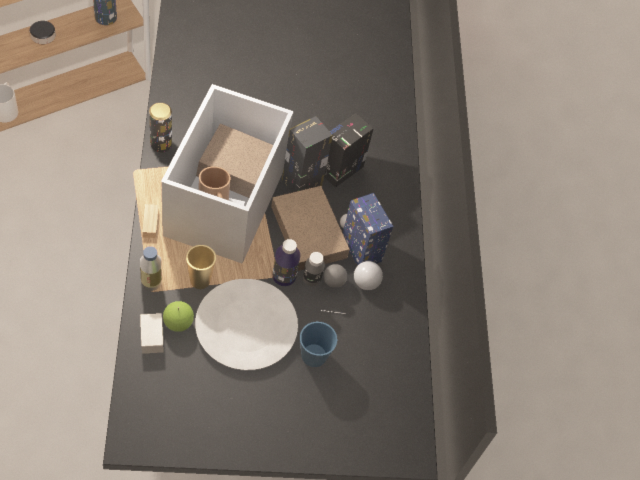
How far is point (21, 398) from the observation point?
3.095m

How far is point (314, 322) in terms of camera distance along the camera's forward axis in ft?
7.222

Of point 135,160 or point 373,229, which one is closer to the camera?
point 373,229

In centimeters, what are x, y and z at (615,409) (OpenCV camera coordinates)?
(96.9, 55.6, 331.8)

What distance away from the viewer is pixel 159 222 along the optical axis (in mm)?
2390

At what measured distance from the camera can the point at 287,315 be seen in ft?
7.492

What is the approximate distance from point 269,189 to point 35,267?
1.281 m

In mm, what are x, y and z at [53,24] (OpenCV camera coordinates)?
(-929, -751, 3526)

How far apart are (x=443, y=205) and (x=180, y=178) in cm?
61.6

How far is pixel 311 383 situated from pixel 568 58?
8.011 ft

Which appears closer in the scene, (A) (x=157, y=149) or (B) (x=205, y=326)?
(B) (x=205, y=326)

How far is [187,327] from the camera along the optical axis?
2.219 metres

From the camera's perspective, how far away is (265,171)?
2.234 meters

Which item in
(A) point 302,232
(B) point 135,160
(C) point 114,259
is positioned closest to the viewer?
(A) point 302,232

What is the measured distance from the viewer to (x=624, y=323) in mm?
3500

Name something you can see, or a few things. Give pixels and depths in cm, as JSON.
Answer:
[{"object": "bottle", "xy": [151, 269], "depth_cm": 221.3}, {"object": "box", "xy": [367, 229], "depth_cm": 226.2}]

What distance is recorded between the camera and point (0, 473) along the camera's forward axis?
2.965 m

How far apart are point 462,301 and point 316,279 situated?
1.195 feet
